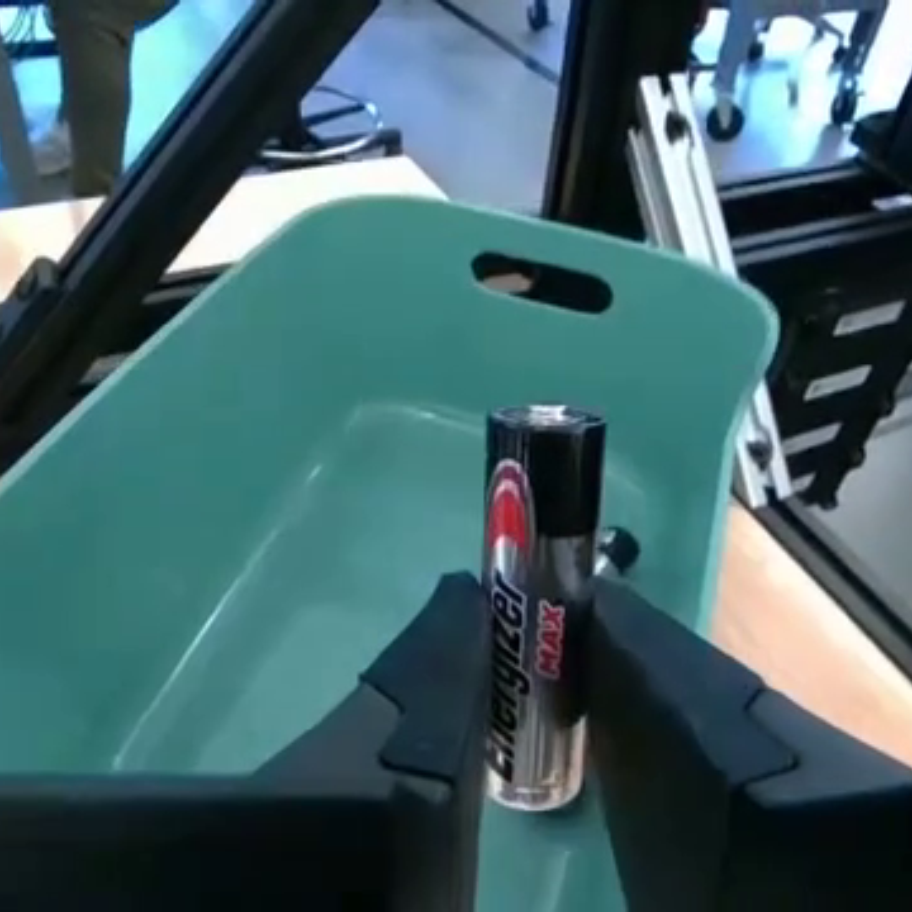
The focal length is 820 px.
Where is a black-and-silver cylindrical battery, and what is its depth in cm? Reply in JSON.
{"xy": [538, 596], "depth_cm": 9.0}
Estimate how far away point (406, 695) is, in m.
0.069
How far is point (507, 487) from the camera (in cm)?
9.0
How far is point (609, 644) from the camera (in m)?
0.081
